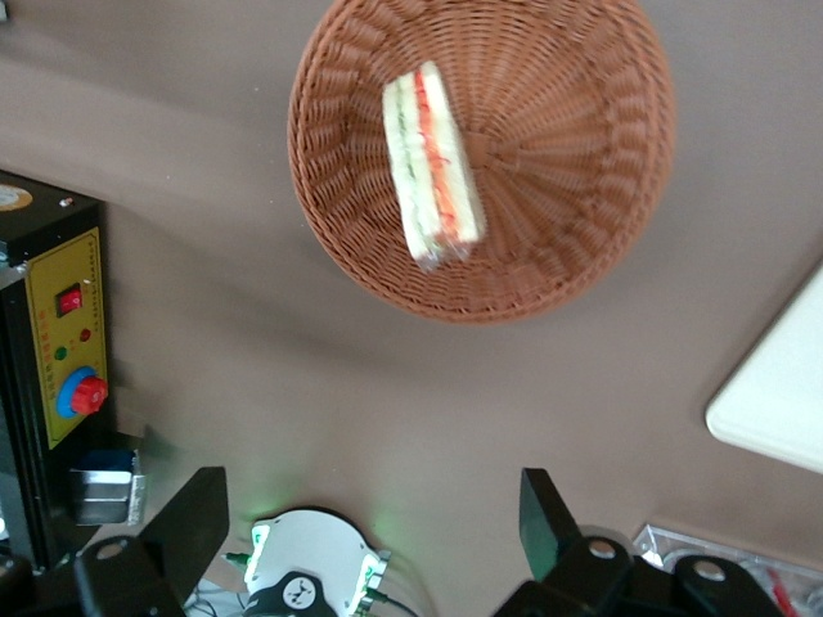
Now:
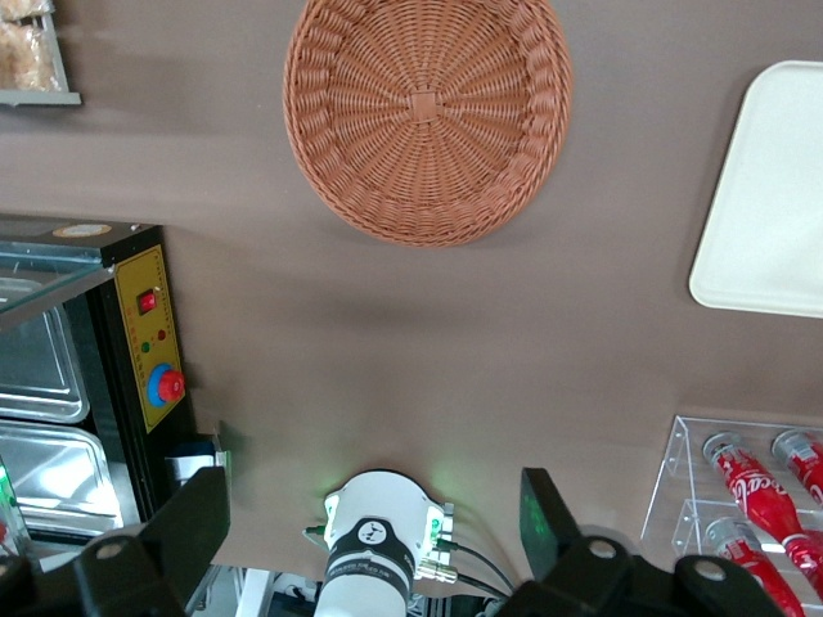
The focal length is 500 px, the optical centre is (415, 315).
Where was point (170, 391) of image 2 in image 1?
[87, 402]
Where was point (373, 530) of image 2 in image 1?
[301, 589]
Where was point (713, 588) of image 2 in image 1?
on the gripper
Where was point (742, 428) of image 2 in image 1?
[707, 548]
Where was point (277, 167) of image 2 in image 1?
[265, 170]
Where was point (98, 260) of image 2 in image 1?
[3, 256]
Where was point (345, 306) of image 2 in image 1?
[317, 343]
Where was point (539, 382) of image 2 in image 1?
[515, 464]
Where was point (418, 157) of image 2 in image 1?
hidden
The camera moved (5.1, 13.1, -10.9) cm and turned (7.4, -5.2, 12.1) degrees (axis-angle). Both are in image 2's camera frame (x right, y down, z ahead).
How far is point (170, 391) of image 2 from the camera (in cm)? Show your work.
Match in image 1: (87, 402)
Lens distortion: small
Corrected for the turn = (87, 402) rotated by (-7.4, 5.2, -12.1) degrees = (168, 526)
Disparity in y = 526 − 391 = 135 px
Pixels from centre = 526 − 315 = 211 px
Depth = (focal length × move down − pixels from centre × move ahead) ÷ disparity = (500 × 13.1 − 211 × (-10.9)) ÷ 135 = (6550 − (-2299.9)) ÷ 135 = 8849.9 ÷ 135 = 65.6 cm
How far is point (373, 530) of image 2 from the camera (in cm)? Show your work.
Match in image 1: (301, 589)
Lens distortion: small
Corrected for the turn = (301, 589) rotated by (-7.4, 5.2, -12.1) degrees = (411, 691)
Disparity in y = 691 − 530 = 161 px
Pixels from centre = 691 − 315 = 376 px
Depth = (focal length × move down − pixels from centre × move ahead) ÷ disparity = (500 × 13.1 − 376 × (-10.9)) ÷ 161 = (6550 − (-4098.4)) ÷ 161 = 10648.4 ÷ 161 = 66.1 cm
